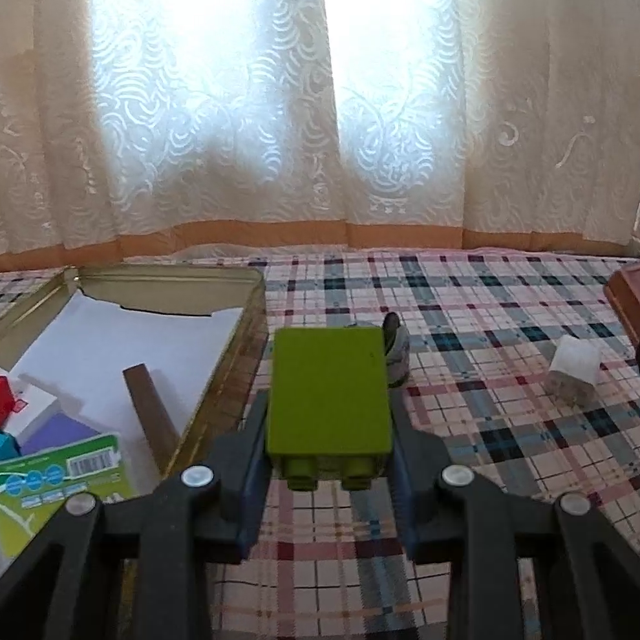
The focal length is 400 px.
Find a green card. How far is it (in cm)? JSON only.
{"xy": [28, 488], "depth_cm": 11.6}
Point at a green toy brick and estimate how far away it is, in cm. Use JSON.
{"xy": [330, 426], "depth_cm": 9.4}
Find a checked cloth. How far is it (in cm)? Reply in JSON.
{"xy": [326, 613], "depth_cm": 12.3}
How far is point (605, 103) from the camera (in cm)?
36.9
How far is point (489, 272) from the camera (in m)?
0.42
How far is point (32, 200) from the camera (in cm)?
39.2
